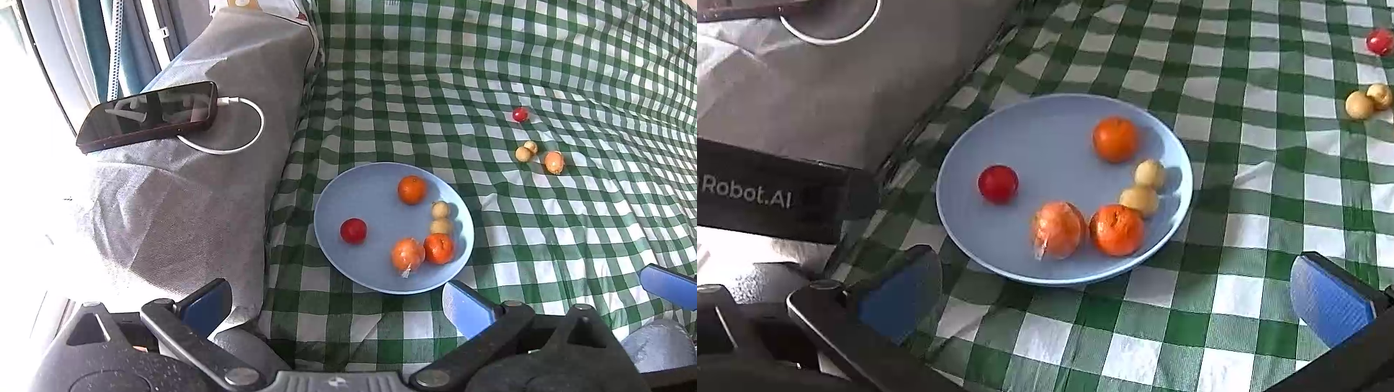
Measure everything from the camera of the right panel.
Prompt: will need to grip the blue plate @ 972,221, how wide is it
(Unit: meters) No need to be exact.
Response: 0.20 m

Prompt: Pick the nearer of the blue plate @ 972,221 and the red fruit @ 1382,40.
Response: The blue plate is closer to the camera.

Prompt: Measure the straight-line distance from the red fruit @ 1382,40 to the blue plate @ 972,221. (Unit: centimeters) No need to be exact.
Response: approx 46 cm

